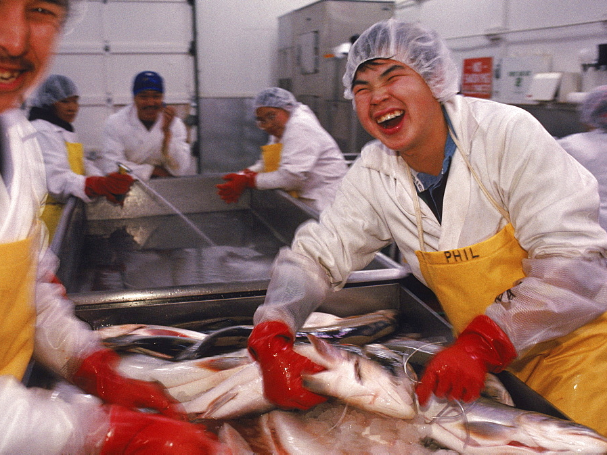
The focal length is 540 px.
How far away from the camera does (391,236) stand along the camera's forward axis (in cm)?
201

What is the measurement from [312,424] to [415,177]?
880mm

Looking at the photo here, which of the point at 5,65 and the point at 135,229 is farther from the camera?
the point at 135,229

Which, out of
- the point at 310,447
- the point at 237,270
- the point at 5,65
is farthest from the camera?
the point at 237,270

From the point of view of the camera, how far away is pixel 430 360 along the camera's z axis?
155 cm

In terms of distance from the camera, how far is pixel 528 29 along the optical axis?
17.2 feet

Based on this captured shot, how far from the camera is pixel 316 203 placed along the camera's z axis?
4250 mm

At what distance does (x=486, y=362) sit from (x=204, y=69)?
7436mm

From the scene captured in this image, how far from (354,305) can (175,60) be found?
610 centimetres

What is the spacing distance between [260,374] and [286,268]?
1.38 feet

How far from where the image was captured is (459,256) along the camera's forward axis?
1671 millimetres

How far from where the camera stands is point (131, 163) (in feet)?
15.6

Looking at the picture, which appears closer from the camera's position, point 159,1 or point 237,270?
point 237,270

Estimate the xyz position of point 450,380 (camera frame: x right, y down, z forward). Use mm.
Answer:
(371, 388, 1365)

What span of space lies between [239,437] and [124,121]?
4.11m

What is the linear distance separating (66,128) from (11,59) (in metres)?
3.41

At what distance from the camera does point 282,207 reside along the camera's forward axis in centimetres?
390

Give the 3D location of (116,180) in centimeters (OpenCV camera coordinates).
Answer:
(-136, -34, 393)

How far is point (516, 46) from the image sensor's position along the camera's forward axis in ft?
18.0

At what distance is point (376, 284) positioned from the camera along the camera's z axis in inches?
88.2

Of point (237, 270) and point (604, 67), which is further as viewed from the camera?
point (604, 67)

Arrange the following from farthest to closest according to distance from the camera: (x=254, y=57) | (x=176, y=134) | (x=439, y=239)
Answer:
1. (x=254, y=57)
2. (x=176, y=134)
3. (x=439, y=239)

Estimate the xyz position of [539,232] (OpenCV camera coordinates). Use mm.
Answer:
(670, 13, 1533)
